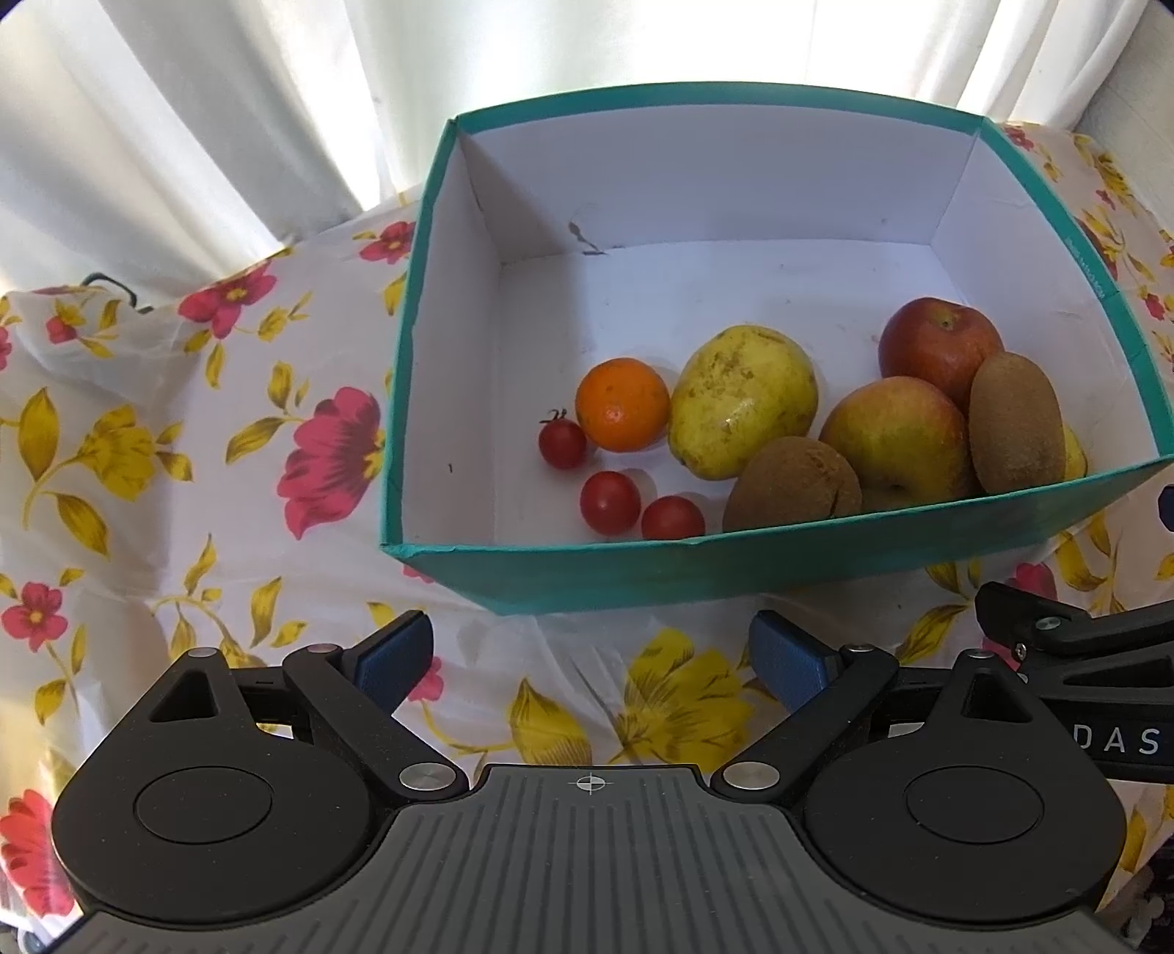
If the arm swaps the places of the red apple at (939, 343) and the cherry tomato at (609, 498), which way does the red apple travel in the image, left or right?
Left
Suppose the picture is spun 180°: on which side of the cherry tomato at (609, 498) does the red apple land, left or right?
Left
